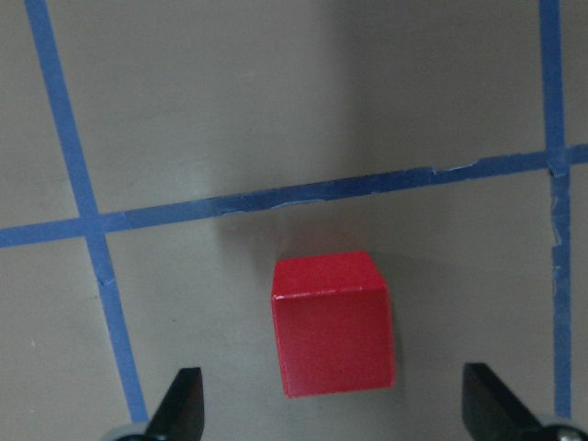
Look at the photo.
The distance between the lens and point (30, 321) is 9 in.
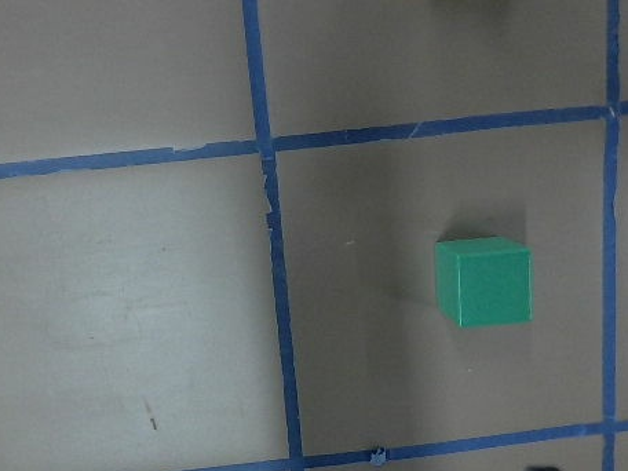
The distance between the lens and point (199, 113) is 17 in.
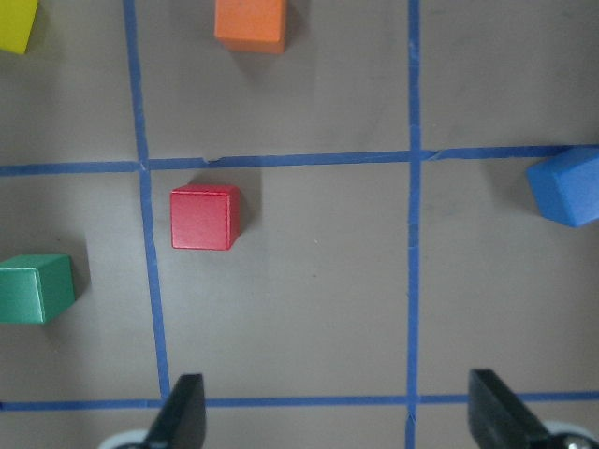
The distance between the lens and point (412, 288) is 16 in.
